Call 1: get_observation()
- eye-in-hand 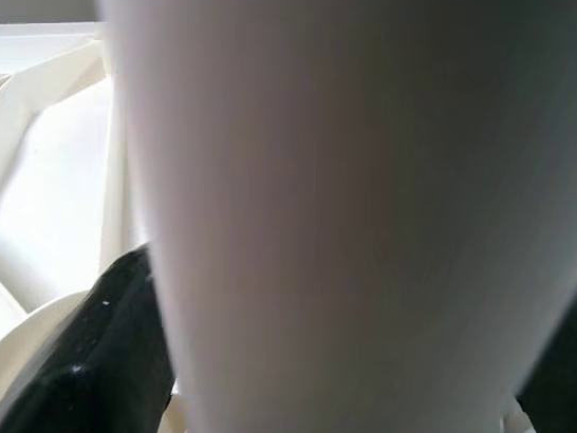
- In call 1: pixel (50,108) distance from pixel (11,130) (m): 0.038
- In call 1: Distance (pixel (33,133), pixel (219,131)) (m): 0.244
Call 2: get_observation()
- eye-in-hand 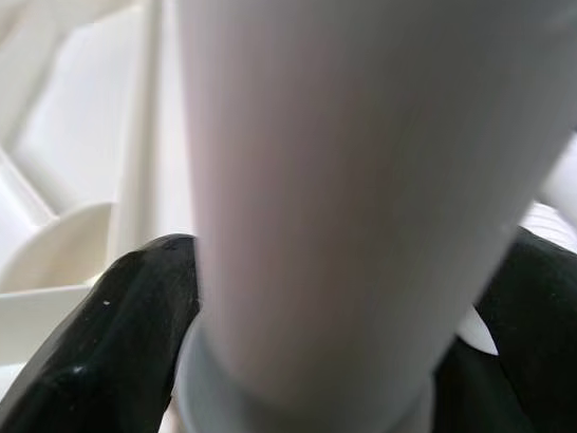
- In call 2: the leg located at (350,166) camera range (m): 0.049
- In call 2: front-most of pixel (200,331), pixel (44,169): pixel (200,331)
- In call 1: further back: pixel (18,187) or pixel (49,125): pixel (49,125)
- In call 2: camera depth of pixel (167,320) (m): 0.069
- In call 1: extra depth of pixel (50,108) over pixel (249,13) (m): 0.233
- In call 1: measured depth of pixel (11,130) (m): 0.245
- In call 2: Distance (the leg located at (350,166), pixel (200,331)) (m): 0.038
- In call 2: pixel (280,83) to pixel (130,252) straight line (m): 0.039
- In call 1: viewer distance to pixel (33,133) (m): 0.248
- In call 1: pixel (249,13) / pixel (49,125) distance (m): 0.257
